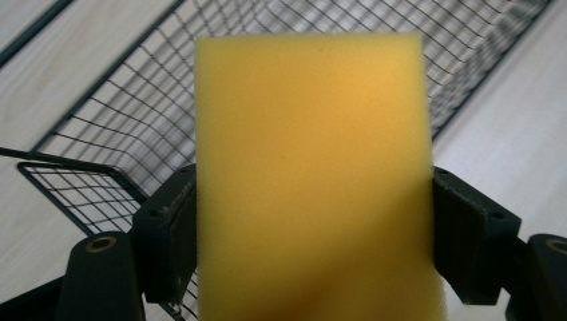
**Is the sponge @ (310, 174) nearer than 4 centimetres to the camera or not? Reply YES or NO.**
NO.

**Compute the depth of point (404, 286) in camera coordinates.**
8.0 centimetres.

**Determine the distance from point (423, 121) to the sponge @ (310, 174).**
3.6 centimetres.

